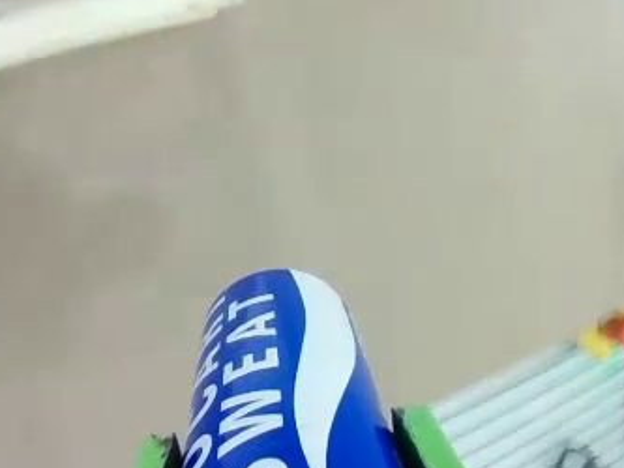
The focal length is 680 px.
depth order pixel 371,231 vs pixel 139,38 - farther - pixel 371,231
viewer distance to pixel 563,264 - 607 millimetres
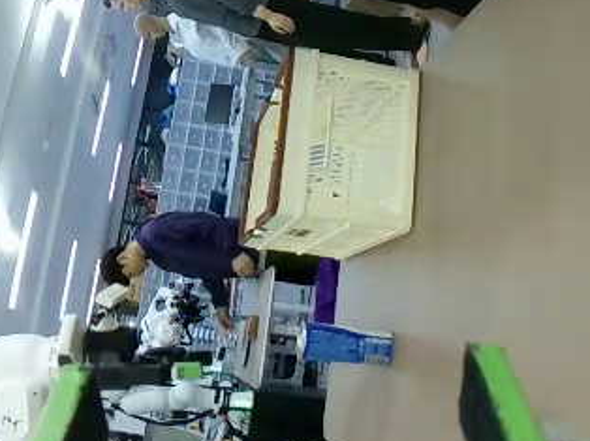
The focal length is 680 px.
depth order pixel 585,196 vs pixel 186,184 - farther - pixel 186,184
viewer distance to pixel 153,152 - 5689 millimetres
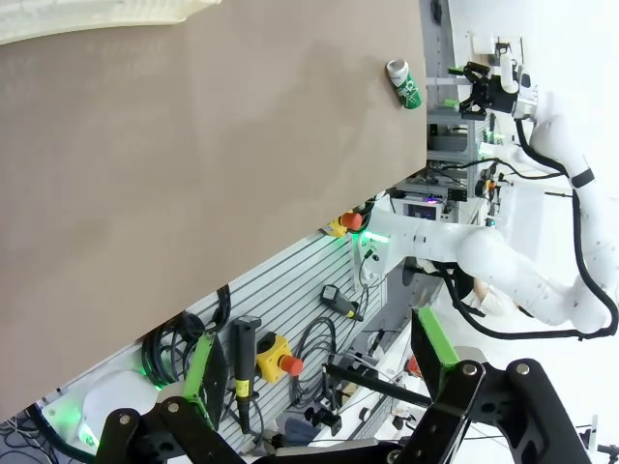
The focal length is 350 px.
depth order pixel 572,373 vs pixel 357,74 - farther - pixel 572,373
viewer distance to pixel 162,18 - 302 millimetres
